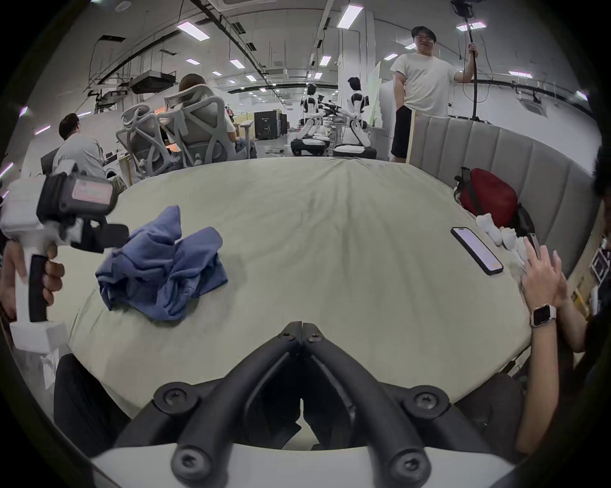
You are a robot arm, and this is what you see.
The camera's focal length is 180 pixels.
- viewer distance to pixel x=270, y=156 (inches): 139.5
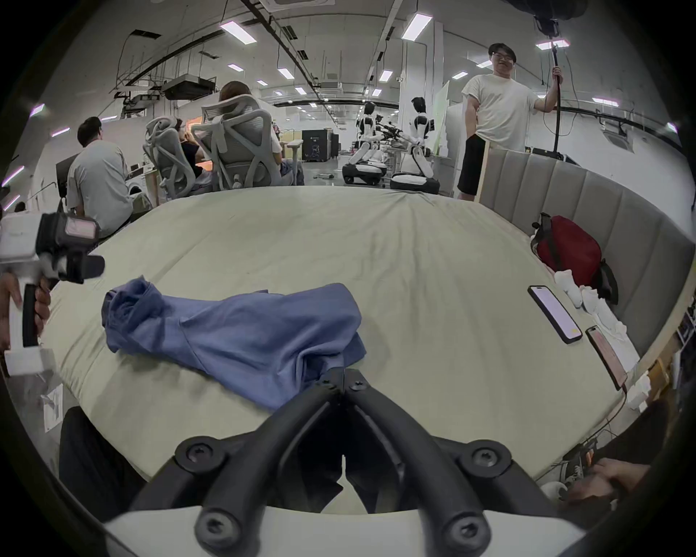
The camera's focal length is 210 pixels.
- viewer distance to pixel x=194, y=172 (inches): 48.9
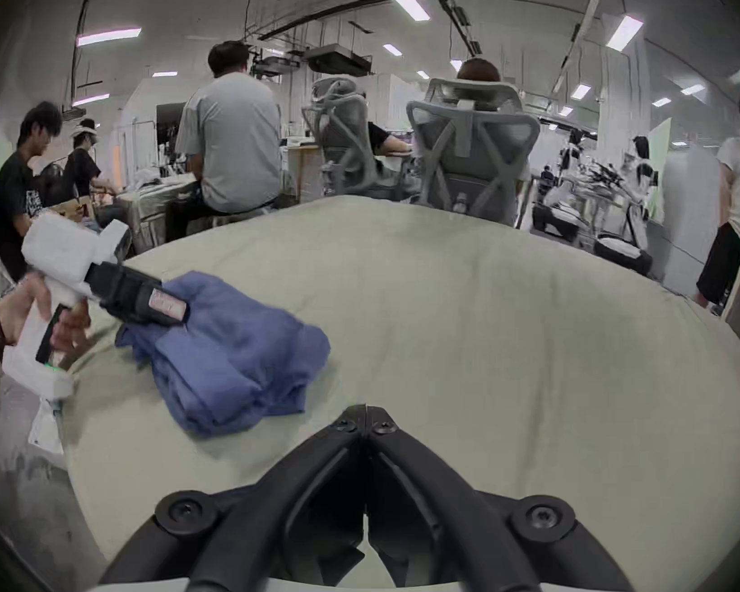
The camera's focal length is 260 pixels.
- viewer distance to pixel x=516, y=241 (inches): 27.1
